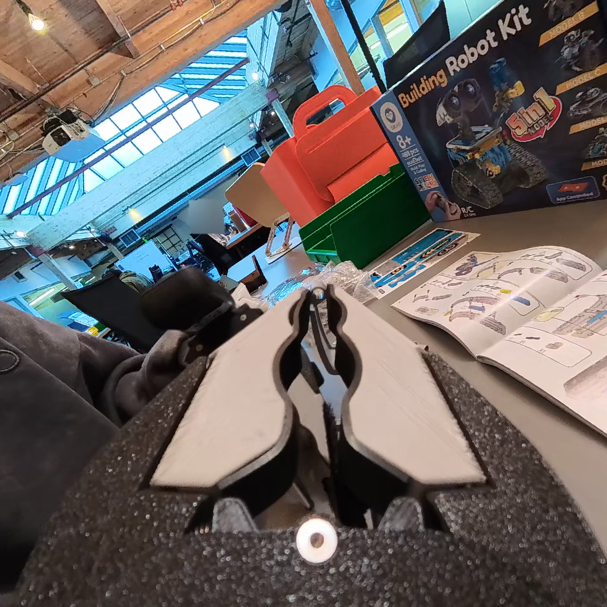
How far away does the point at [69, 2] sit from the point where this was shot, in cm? 370.3
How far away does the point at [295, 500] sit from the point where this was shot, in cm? 24.6
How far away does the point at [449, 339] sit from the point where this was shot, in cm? 31.2
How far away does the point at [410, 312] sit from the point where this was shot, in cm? 38.2
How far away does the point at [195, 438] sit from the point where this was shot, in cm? 7.2
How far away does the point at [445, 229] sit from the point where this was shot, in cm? 56.1
